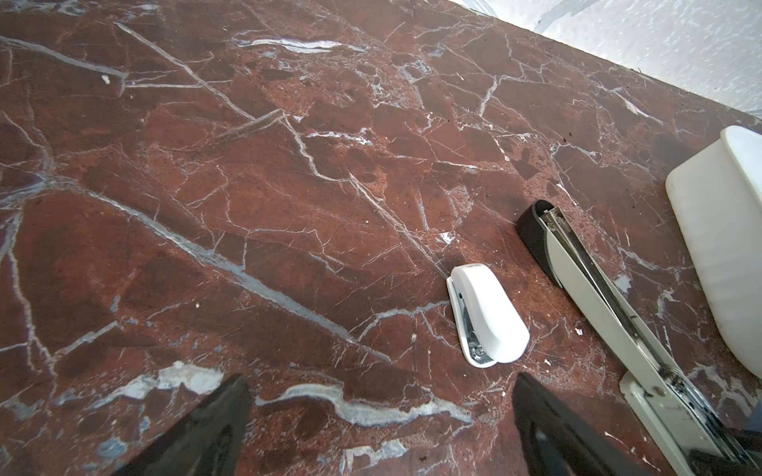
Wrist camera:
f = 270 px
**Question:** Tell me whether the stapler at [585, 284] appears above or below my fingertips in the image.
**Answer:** above

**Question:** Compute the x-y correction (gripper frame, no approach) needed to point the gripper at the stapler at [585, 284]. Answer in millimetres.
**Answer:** right by 156 millimetres, down by 32 millimetres

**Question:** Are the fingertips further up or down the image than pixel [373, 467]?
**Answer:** up

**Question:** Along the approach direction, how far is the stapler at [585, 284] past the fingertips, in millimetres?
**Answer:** approx. 101 millimetres

